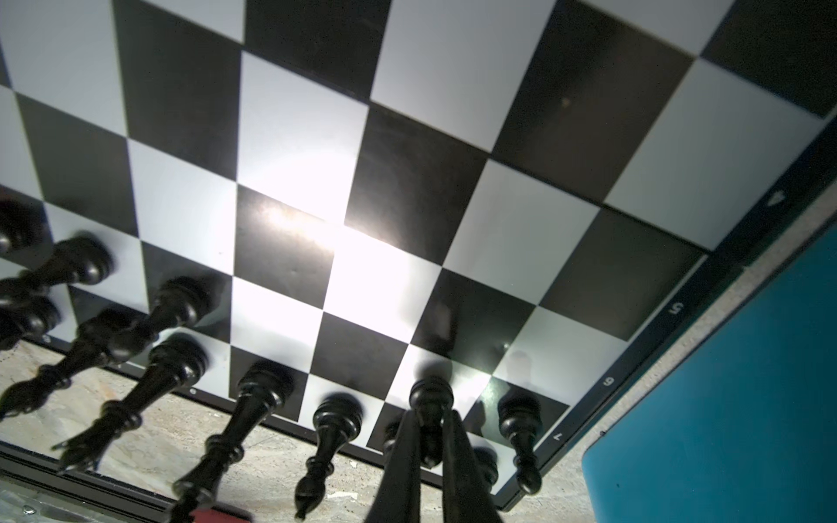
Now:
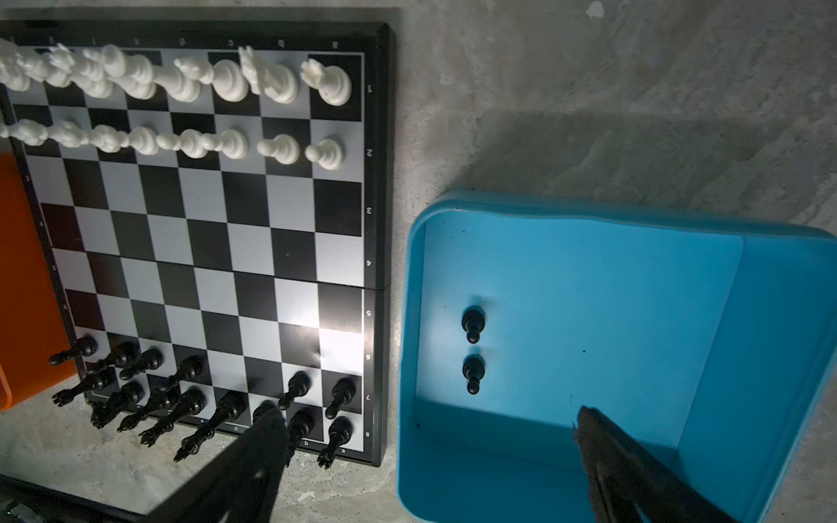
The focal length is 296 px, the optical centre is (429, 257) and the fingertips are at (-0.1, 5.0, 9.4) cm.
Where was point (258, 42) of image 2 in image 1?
out of view
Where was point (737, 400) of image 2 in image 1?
out of view
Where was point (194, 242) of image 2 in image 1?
out of view
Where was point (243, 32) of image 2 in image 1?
out of view
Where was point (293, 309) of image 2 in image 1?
[498, 250]
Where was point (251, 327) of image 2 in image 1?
[364, 258]
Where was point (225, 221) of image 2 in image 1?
out of view
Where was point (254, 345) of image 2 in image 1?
[356, 296]
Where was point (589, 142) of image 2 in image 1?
out of view
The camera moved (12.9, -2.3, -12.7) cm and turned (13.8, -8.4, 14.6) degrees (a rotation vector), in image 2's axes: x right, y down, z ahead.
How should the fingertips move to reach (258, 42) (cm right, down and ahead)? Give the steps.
In image 1: out of view, so can't triangulate
Depth ≈ 16.6 cm
Right of the camera ≈ -9.7 cm
Down from the camera ≈ -11.4 cm
Offset = (right, down, depth) - fingertips = (-9.7, -11.4, 16.6) - (-0.1, 5.0, 9.4) = (-9.6, -16.4, 7.2) cm
Between the fingers? no
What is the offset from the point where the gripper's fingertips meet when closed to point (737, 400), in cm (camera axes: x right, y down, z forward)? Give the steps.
In image 1: out of view, so can't triangulate
Depth ≈ 16.2 cm
Right of the camera ≈ 16.9 cm
Down from the camera ≈ 7.4 cm
Offset = (right, down, depth) - fingertips = (16.9, 7.4, 16.2) - (-0.1, 5.0, 9.4) = (17.0, 2.4, 6.8) cm
Between the fingers? no
